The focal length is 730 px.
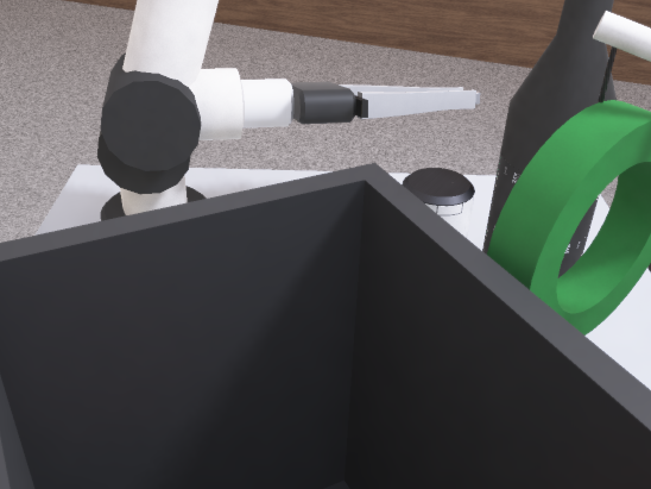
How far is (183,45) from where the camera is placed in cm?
55.8

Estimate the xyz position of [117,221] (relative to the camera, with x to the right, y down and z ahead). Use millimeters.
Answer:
(-88, -9, 305)

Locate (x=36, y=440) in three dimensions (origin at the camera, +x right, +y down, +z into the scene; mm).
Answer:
(-132, 90, 331)

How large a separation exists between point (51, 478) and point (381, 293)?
182 mm

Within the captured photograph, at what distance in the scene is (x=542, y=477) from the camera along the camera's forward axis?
270 mm

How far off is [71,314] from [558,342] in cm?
19.6

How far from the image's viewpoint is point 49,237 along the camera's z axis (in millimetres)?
294

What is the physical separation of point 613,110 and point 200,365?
22.1 cm

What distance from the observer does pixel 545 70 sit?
1.598 feet

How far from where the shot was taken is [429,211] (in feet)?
1.051

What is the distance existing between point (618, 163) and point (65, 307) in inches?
9.26

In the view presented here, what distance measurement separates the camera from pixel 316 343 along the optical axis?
0.385 m

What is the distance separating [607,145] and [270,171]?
22.17 inches

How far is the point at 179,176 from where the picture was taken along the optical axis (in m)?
0.624

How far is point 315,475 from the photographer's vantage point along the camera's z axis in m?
0.445

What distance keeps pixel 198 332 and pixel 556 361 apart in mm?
169

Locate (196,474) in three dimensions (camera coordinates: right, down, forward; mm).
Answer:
(-70, 125, 393)

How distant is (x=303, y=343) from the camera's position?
38.0 centimetres
